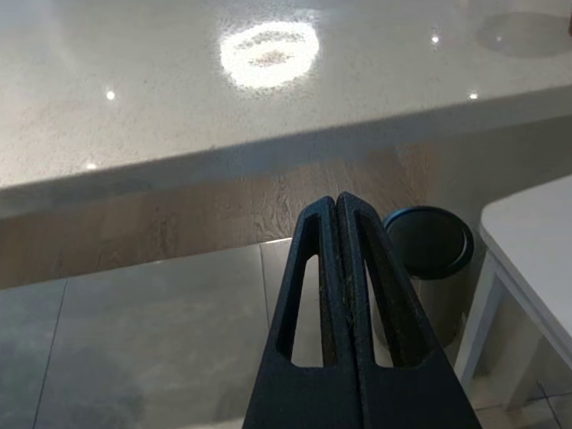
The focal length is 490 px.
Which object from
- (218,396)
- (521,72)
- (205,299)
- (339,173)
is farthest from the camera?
(339,173)

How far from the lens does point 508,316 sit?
94.9 cm

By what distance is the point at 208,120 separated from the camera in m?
0.511

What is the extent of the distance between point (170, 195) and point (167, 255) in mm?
270

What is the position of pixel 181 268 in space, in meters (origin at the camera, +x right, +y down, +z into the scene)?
(-0.308, 0.161, 1.457)

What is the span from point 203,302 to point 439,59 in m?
1.010

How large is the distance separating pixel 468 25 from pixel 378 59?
0.124m

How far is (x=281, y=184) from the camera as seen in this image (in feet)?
5.427

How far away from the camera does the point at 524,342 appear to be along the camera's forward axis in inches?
35.72

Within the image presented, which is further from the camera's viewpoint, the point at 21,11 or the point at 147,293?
the point at 147,293

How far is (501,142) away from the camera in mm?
857

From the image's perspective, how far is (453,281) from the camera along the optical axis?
1.007m

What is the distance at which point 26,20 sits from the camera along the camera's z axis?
0.756 meters

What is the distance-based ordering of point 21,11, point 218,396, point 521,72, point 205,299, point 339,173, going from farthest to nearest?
1. point 339,173
2. point 205,299
3. point 218,396
4. point 21,11
5. point 521,72

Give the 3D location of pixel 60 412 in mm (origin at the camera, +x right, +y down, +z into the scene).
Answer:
(-555, 490, 1198)

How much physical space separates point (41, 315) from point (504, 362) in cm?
122.9

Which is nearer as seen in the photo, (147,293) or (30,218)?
(147,293)

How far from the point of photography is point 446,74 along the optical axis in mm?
513

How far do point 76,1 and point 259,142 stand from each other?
0.499m

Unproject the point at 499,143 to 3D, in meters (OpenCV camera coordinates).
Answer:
(0.382, -0.126, 0.865)

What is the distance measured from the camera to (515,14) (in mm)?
579

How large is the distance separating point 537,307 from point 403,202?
110.3 cm

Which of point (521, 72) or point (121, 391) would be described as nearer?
point (521, 72)
